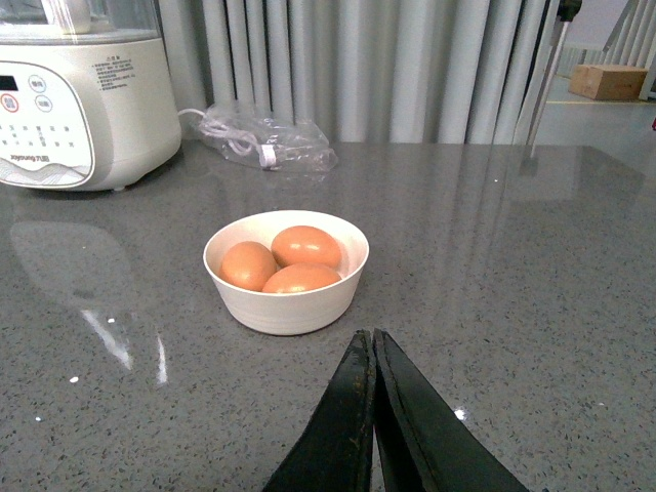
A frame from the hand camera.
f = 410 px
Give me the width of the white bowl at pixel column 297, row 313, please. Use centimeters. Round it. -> 10 centimeters
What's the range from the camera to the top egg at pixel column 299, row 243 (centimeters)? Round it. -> 32 centimeters
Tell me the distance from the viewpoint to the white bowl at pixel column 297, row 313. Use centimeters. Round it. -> 26 centimeters
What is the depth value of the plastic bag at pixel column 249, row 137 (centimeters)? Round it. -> 60 centimeters
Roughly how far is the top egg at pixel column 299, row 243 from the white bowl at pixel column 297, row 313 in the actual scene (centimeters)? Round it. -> 7 centimeters
